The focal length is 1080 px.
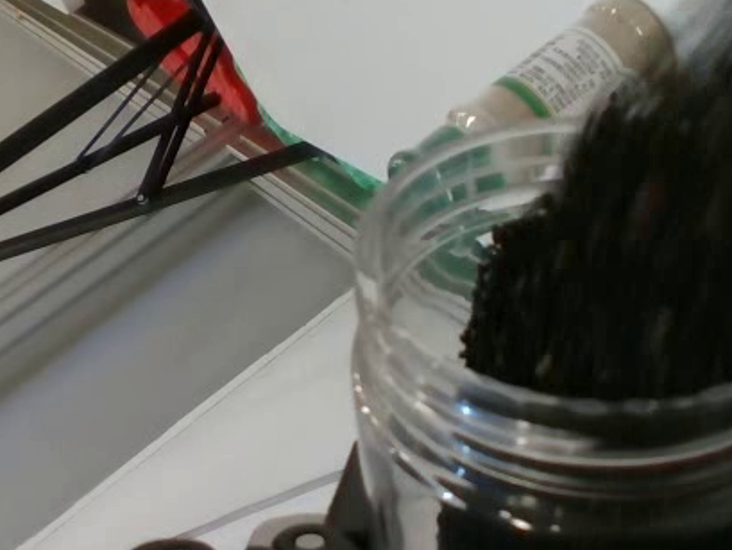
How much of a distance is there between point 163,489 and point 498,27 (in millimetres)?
594

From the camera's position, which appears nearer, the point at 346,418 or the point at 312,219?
the point at 346,418

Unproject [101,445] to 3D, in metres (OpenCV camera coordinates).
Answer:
(-0.251, 0.162, 1.017)

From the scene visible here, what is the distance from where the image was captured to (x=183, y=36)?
3.270 ft

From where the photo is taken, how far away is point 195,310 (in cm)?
112.7

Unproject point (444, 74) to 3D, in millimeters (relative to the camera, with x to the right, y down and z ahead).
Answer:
(40, -102, 555)

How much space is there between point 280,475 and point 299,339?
0.535 feet

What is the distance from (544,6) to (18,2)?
174.1 cm

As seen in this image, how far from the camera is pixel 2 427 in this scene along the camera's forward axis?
1094 millimetres

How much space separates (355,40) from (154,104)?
2.809 feet

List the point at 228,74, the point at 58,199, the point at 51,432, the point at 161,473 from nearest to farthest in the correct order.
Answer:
the point at 161,473, the point at 51,432, the point at 228,74, the point at 58,199

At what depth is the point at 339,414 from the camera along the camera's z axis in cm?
91.4

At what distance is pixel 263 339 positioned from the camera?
3.407ft

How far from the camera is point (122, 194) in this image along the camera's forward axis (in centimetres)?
133.8

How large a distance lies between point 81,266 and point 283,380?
32.9 centimetres

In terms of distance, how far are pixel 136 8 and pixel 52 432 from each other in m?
0.53

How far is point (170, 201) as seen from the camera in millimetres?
895

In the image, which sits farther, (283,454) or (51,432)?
(51,432)

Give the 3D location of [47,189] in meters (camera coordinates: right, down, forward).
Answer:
(-0.322, -0.087, 1.092)

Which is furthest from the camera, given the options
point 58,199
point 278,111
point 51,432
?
point 58,199

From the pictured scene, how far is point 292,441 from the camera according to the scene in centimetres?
91.6

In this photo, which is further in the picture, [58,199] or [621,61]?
[58,199]

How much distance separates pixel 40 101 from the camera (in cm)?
181.5
